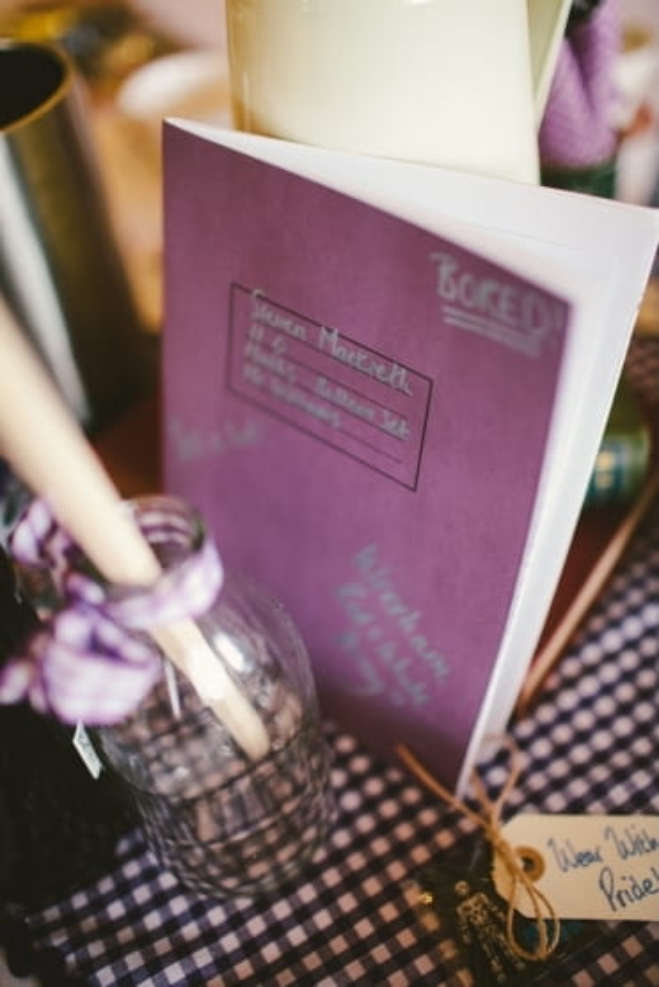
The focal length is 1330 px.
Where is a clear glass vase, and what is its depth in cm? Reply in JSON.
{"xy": [205, 757], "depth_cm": 49.0}
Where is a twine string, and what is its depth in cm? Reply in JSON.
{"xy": [500, 851], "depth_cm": 45.9}
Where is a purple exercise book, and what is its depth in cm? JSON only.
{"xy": [356, 434], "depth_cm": 43.5}
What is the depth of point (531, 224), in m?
0.39
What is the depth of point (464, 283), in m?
0.38
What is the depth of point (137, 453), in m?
0.59
